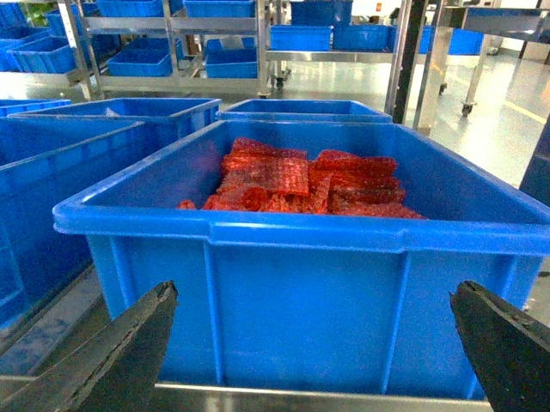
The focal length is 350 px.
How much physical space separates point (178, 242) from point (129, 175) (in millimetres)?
114

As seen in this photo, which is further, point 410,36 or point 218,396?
point 410,36

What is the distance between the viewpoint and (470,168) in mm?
350

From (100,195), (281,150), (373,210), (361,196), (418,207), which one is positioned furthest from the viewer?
(281,150)

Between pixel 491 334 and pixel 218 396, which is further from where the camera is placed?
pixel 218 396

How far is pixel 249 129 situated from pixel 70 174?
1.069ft

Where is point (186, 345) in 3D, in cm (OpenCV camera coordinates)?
(-7.8, 10.9, 28.3)

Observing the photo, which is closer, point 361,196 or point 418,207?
point 418,207

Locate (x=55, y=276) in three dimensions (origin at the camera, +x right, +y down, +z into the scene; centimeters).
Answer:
(-27.9, 7.9, 42.5)

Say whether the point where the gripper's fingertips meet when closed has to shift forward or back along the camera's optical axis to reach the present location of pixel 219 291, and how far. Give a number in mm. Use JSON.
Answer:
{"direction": "forward", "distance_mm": 156}

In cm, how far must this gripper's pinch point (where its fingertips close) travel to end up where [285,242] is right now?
12.2

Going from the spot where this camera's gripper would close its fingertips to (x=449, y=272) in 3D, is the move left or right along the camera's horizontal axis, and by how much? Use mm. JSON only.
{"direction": "right", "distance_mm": 106}

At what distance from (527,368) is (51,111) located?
990 millimetres

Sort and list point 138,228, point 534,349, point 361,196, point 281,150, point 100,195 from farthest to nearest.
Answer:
point 281,150
point 361,196
point 100,195
point 138,228
point 534,349

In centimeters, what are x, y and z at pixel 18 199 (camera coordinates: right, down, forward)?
(-27.9, -1.5, 36.6)

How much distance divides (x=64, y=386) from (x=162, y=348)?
0.105ft

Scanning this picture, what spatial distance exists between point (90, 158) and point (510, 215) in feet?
1.680

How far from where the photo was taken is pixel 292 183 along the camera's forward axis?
1.716 ft

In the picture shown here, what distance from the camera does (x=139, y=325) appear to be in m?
0.078

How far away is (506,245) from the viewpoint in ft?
0.723

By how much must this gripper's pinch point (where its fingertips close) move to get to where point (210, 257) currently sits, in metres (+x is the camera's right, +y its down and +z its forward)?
(-0.058, 0.008, 0.140)

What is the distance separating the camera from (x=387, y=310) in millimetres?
251

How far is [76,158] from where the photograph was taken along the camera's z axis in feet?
1.513

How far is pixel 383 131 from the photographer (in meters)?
0.649

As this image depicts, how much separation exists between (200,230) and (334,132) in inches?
19.18

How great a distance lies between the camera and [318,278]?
244mm

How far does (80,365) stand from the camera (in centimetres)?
6.7
